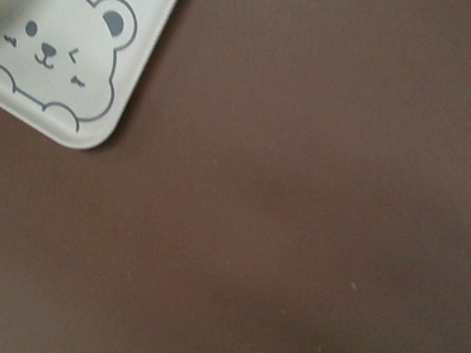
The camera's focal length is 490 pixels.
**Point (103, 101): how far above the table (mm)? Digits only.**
0

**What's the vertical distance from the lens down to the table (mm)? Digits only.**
358

